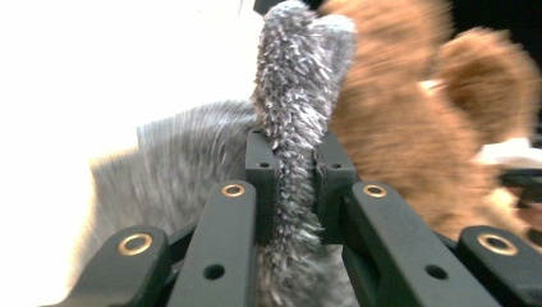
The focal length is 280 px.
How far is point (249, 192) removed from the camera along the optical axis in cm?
7.6

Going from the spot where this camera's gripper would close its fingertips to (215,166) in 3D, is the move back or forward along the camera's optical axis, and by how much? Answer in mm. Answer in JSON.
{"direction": "forward", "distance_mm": 25}

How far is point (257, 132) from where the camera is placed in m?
0.110

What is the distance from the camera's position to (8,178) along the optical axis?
0.591 ft

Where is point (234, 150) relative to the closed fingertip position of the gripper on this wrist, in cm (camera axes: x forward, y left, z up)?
(2.6, 2.2, -0.3)

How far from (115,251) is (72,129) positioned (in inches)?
8.27

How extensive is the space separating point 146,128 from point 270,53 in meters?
0.074

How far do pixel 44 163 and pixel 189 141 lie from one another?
135 millimetres

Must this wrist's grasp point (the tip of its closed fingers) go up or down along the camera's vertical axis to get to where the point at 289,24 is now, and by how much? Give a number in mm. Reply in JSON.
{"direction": "up", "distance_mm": 42}

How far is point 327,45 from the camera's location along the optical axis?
0.110 meters

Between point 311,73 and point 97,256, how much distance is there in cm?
8.3

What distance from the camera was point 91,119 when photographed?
234 millimetres

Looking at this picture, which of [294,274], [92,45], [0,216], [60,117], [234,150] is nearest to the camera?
[294,274]

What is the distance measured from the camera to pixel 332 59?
0.372 feet

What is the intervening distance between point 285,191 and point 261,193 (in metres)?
0.011

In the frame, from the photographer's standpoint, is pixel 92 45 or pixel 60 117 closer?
pixel 60 117

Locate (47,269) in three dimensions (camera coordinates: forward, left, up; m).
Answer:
(0.154, 0.125, -0.065)

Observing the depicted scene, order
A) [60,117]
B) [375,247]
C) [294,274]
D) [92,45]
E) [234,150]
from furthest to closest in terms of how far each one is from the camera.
[92,45] > [60,117] > [234,150] > [294,274] > [375,247]

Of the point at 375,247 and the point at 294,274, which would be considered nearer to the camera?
the point at 375,247

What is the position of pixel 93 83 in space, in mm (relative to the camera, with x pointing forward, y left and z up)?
(264, 170, 67)

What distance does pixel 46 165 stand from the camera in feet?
0.636

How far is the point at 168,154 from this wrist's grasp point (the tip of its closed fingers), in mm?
61

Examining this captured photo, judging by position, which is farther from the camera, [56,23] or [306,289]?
[56,23]

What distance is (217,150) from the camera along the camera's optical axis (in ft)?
0.441

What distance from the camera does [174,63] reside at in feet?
1.083

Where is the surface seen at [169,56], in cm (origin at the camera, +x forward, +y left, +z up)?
(33.5, 12.3, 11.7)

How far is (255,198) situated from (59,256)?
6.06 inches
